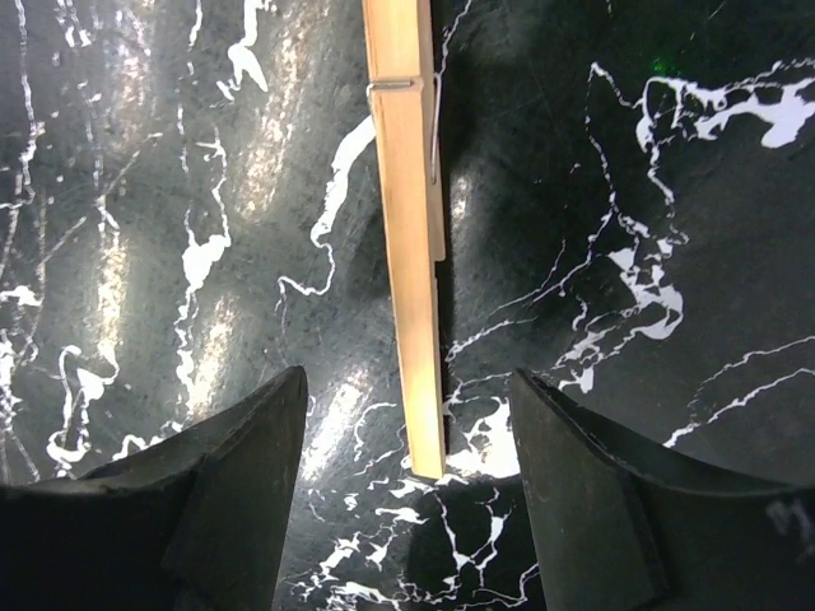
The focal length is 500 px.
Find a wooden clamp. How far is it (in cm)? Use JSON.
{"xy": [403, 98], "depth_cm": 11.2}
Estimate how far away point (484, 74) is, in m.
0.12
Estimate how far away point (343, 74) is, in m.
0.13
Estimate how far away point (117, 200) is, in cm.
17.1
